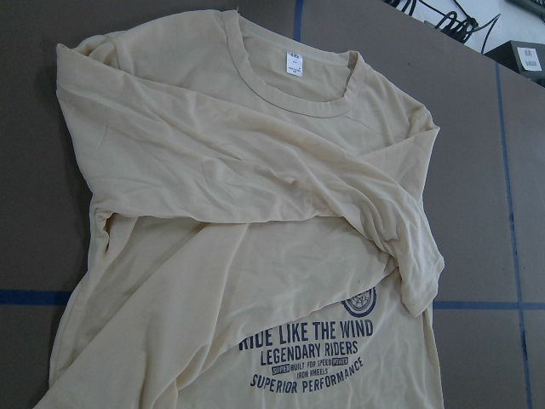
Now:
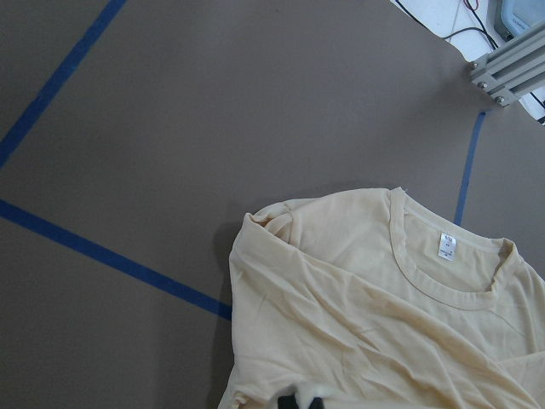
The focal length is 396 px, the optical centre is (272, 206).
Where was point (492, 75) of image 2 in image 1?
out of view
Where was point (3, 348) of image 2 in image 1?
out of view
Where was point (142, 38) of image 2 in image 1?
out of view
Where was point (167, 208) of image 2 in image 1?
out of view
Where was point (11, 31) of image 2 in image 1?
out of view
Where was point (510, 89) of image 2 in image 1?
out of view
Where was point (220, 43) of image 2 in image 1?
out of view
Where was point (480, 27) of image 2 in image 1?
out of view
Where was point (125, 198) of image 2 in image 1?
out of view
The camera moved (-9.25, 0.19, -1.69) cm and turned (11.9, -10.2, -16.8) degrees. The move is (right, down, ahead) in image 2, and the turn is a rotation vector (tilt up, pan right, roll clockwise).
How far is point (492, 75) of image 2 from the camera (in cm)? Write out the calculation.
Match in image 1: out of view, so can't triangulate
Estimated depth ≈ 48.0 cm
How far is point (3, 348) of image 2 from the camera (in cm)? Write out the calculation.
Match in image 1: out of view, so can't triangulate
Estimated depth ≈ 24.6 cm
